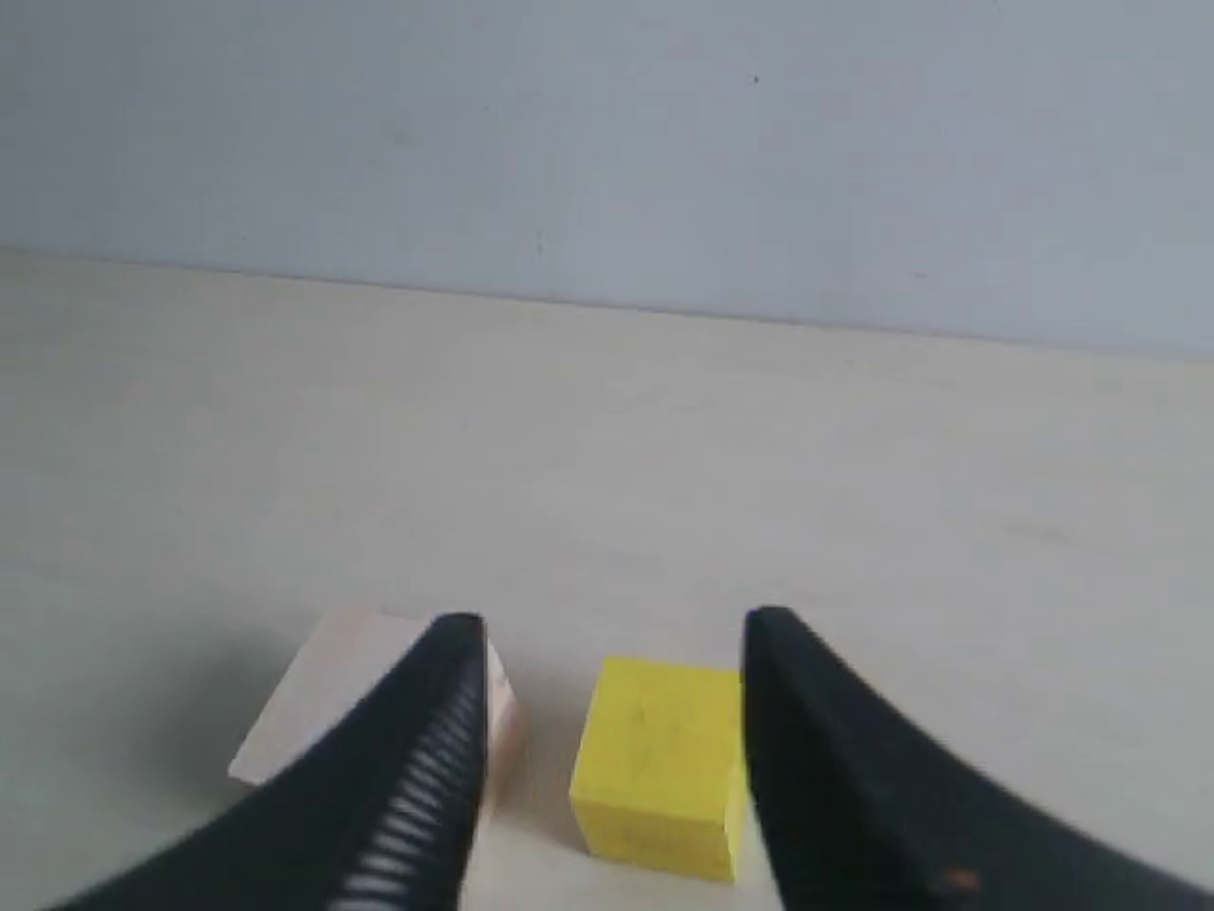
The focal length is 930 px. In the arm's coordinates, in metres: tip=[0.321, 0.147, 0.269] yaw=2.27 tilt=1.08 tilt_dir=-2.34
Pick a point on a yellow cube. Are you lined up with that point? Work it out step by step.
Yellow cube: at (659, 773)
Where the gripper would land, going straight down: below the picture
Gap right in the picture ~ -0.019 m
Gap up in the picture ~ 0.078 m
Picture right, in the arm's axes = (cos(yaw), sin(yaw)) = (cos(2.27), sin(2.27)) = (-0.644, 0.765)
Picture up, in the arm's axes = (-sin(yaw), cos(yaw)) = (-0.765, -0.644)
Move = gap right * picture right + gap up * picture up = -0.019 * (-0.644, 0.765) + 0.078 * (-0.765, -0.644) = (-0.047, -0.065) m
Target = tip + move = (0.321, 0.147) + (-0.047, -0.065) = (0.274, 0.082) m
Distance to move = sqrt((-0.047)**2 + (-0.065)**2) = 0.080 m
Lined up (within 0.02 m)? 0.080 >= 0.02, so no
